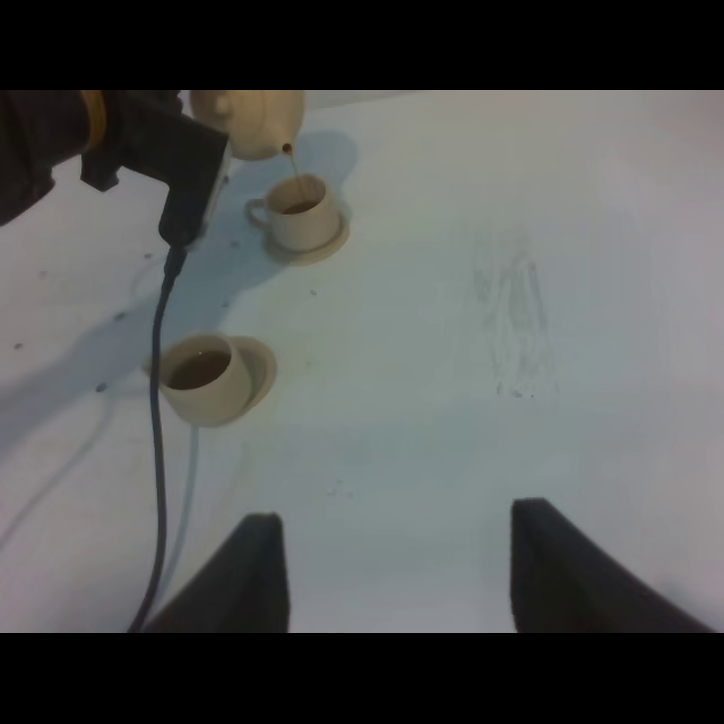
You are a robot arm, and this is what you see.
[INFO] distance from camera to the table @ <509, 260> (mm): 488
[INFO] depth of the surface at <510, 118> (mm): 603
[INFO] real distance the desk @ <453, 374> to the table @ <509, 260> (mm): 111
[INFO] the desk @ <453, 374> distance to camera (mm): 429
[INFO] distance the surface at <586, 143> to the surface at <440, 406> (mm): 287
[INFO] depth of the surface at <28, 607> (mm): 89
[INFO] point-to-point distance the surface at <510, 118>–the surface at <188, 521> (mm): 437
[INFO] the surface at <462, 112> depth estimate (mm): 624
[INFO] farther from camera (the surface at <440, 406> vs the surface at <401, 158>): surface at <401, 158>
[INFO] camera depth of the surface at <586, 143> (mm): 561
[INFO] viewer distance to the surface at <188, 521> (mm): 392
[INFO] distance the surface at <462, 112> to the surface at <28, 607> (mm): 611
